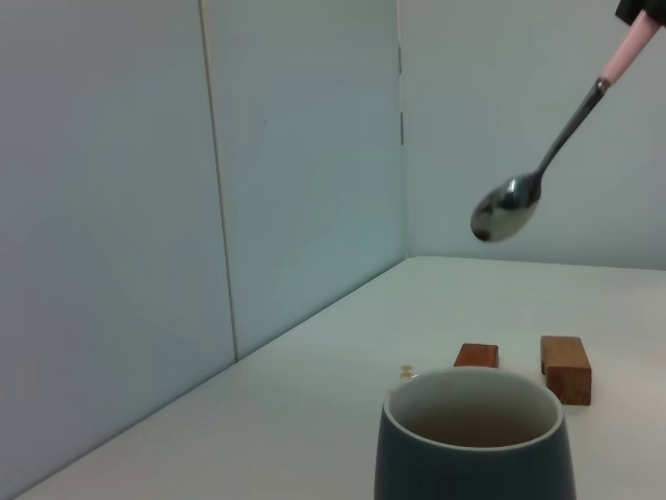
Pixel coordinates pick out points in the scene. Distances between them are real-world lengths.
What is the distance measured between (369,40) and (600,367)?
1.465 ft

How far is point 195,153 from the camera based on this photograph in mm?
507

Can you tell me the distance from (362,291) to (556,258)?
256 mm

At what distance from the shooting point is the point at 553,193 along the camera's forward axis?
787mm

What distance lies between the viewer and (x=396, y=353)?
1.858 feet

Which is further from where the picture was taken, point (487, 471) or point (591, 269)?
point (591, 269)

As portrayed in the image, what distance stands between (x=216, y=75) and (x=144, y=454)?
0.298m

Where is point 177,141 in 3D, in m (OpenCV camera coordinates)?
(-0.114, -0.086, 0.489)

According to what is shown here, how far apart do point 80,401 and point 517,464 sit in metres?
0.305

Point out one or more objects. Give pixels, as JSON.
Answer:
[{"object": "grey cup", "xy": [475, 445]}]

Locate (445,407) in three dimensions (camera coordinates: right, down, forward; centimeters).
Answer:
(5.9, 7.6, 31.1)

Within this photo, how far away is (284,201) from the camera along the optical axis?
62.1cm

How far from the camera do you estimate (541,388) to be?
0.947 feet

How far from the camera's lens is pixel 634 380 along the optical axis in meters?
0.482

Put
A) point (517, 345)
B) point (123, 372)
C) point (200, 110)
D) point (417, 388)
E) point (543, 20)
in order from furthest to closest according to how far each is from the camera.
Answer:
point (543, 20), point (517, 345), point (200, 110), point (123, 372), point (417, 388)

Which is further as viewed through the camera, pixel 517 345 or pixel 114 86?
pixel 517 345

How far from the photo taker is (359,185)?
2.476 ft

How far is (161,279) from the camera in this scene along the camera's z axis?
0.487 m
